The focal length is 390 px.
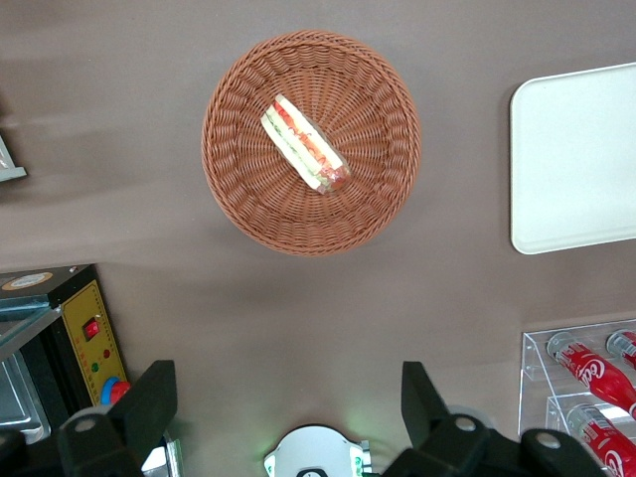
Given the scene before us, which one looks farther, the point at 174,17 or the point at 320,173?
the point at 174,17

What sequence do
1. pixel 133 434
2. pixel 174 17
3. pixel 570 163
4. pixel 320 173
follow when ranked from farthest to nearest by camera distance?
pixel 570 163
pixel 174 17
pixel 320 173
pixel 133 434

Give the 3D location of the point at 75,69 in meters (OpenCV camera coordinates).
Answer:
(-0.337, -0.240, 0.525)

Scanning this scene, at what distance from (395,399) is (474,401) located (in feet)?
0.492

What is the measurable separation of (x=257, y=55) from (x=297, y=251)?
26.2cm

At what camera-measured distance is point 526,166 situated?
58.3 cm

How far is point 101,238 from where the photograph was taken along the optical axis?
0.598m

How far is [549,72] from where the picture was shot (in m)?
0.544

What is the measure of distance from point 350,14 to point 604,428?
2.299 ft

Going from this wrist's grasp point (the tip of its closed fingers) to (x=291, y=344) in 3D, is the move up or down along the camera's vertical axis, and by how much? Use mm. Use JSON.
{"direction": "down", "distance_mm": 121}

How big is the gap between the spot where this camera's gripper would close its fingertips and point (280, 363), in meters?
0.538

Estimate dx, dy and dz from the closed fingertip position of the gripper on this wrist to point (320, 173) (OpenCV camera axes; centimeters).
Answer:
(1.2, -13.4, 28.5)

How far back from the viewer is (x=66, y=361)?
1.699 feet

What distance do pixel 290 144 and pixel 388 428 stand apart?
0.559m

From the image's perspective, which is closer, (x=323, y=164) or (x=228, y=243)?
(x=323, y=164)

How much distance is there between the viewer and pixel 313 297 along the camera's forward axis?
2.096ft

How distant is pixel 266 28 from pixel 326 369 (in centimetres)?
54.5

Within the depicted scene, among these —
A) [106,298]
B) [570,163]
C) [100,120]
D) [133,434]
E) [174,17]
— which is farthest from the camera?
[106,298]

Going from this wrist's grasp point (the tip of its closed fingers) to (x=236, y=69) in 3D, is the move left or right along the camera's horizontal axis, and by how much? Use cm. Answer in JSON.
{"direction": "left", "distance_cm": 9.3}

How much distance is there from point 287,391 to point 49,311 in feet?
1.297

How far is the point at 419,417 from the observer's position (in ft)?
0.394

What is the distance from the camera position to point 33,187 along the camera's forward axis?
1.874ft

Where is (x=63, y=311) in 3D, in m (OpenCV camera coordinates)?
(-0.347, 0.091, 0.515)

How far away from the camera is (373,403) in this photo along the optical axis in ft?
2.320

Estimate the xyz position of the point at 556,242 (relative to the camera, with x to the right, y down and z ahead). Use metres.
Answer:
(0.382, -0.001, 0.619)

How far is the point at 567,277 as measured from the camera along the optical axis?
25.27 inches

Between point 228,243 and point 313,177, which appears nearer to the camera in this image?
point 313,177
